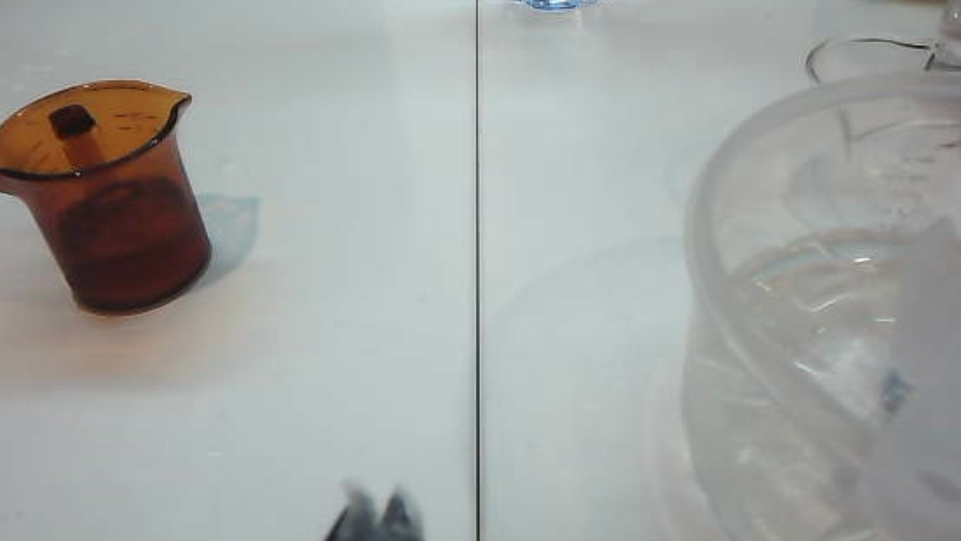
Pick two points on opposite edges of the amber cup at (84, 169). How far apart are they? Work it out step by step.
Real size ~ 8.0 cm
Opposite edges: (73, 86), (104, 315)
Size in pixels = sqrt((104 - 73)**2 + (315 - 86)**2) = 231 px
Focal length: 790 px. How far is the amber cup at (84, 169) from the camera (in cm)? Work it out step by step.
Depth = focal length * real size / size in pixels = 790 * 8.0 / 231 = 27.4 cm
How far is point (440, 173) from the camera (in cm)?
33.1
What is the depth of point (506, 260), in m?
0.288
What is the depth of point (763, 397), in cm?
22.1
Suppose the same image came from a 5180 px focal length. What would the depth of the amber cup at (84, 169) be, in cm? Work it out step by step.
Depth = focal length * real size / size in pixels = 5180 * 8.0 / 231 = 179.4 cm
